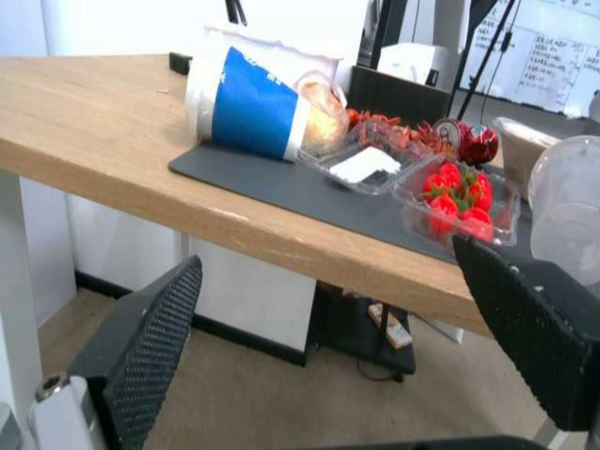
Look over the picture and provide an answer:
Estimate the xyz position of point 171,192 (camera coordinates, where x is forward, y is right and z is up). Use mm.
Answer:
(228, -98, 22)

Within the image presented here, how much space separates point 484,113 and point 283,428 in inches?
103.40

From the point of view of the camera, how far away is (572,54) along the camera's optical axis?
2137mm

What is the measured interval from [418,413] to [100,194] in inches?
43.73

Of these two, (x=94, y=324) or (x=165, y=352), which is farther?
(x=94, y=324)

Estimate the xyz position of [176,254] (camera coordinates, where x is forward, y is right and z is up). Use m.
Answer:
(0.910, -0.377, -0.053)

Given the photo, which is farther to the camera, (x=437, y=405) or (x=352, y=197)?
(x=437, y=405)

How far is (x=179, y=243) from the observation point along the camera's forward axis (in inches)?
35.57

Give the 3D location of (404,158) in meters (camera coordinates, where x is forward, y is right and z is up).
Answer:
(0.408, 0.138, 0.073)

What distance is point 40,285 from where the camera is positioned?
0.962 metres

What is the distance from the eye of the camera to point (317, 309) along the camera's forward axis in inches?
47.98

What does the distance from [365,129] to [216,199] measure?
10.31 inches

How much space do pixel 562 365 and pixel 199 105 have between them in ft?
0.951

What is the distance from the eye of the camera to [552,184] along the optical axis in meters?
0.272

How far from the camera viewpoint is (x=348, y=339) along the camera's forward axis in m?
1.137

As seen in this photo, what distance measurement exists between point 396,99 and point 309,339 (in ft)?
2.306

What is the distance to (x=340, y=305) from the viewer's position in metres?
1.256

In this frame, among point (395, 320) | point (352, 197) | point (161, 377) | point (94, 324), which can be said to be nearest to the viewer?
point (161, 377)

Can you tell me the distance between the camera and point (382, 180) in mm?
319

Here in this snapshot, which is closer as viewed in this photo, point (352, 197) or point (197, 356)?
point (352, 197)

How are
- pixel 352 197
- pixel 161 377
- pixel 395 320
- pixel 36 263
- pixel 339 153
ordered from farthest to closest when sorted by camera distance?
pixel 395 320 > pixel 36 263 > pixel 339 153 > pixel 352 197 > pixel 161 377

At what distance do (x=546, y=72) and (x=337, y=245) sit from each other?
2779 mm

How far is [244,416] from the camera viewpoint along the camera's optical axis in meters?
0.913
